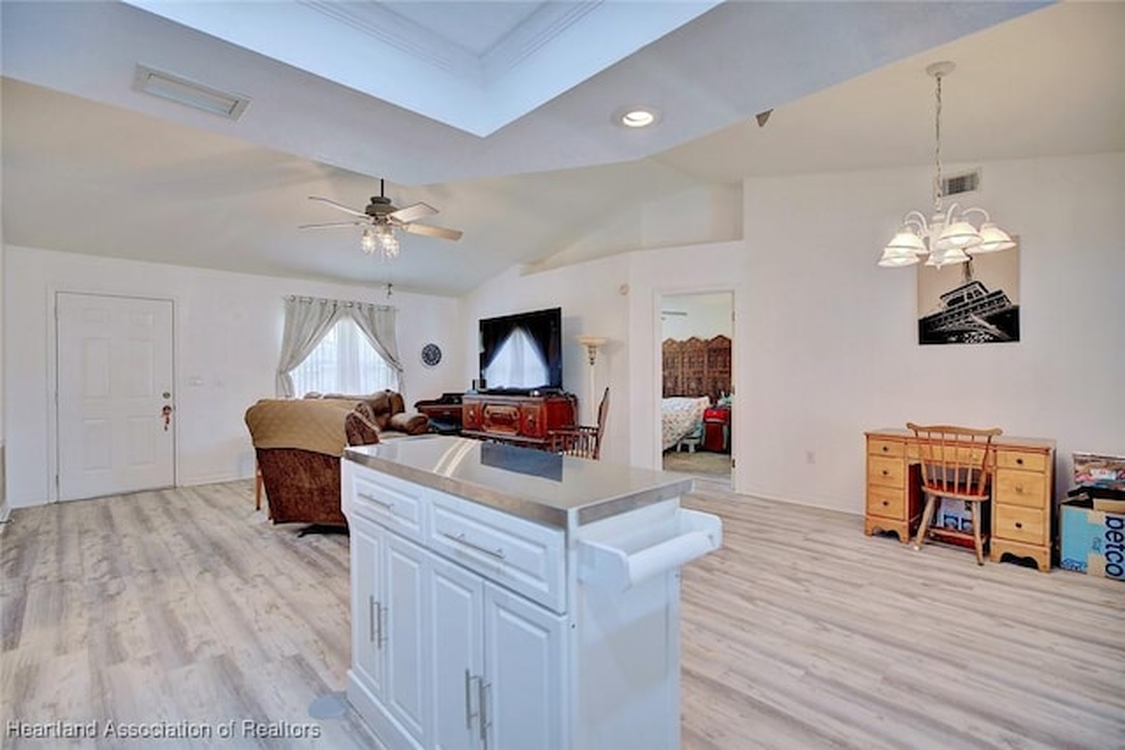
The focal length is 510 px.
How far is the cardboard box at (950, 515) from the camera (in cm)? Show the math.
Edge pixels: (934, 519), (972, 519)
Actual size ~ 27.9 cm
Size in the image = 972 - 934 = 38 px
Depth = focal length * actual size / size in the image = 510 * 27.9 / 38 = 374.4 cm
